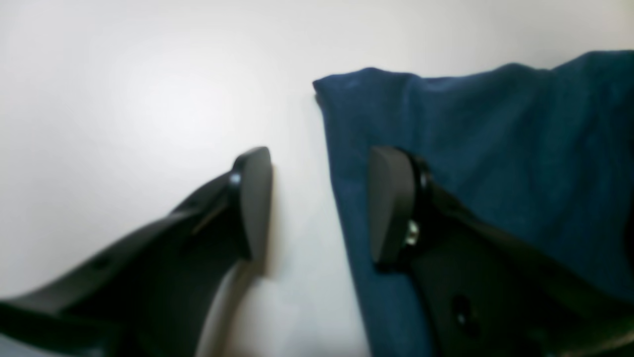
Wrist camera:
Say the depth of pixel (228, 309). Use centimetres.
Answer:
10.0 cm.
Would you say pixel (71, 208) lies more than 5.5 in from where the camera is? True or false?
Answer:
False.
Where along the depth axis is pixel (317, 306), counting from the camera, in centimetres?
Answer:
10.6 cm.
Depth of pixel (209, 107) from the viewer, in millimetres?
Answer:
112 mm.
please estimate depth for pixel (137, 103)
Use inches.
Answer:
4.2 in.
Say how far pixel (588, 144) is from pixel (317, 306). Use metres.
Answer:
0.163 m.
